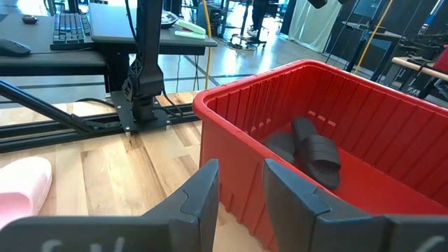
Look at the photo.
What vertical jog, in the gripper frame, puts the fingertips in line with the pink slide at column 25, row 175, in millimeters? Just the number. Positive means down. 153
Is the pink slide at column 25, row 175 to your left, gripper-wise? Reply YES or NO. YES
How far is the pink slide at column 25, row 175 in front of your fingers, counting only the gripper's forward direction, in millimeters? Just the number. 228
